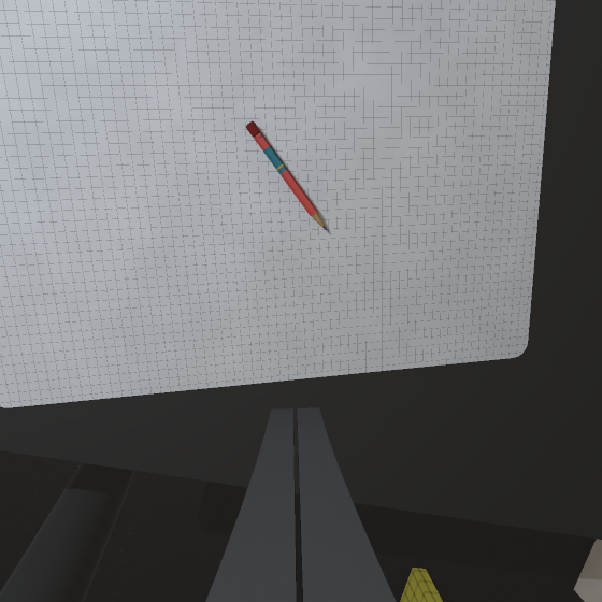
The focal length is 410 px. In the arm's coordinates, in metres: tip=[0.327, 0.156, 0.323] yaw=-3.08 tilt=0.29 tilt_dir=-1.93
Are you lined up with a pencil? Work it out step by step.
Pencil: at (284, 172)
Where the gripper would land: (253, 265)
Error right in the image ≈ 0.030 m
Error up in the image ≈ 0.083 m
Image right, in the arm's axes = (cos(yaw), sin(yaw)) = (cos(-3.08), sin(-3.08)) = (-0.998, -0.062)
Image up, in the arm's axes = (-sin(yaw), cos(yaw)) = (0.062, -0.998)
Move = error right × image right + error up × image up = 0.030 × (-0.998, -0.062) + 0.083 × (0.062, -0.998) = (-0.025, -0.085) m
New position = tip + move = (0.327, 0.156) + (-0.025, -0.085) = (0.302, 0.071) m
Length of the move = √((-0.025)² + (-0.085)²) = 0.089 m
Lined up (within 0.02 m)? 0.089 ≥ 0.02, so no
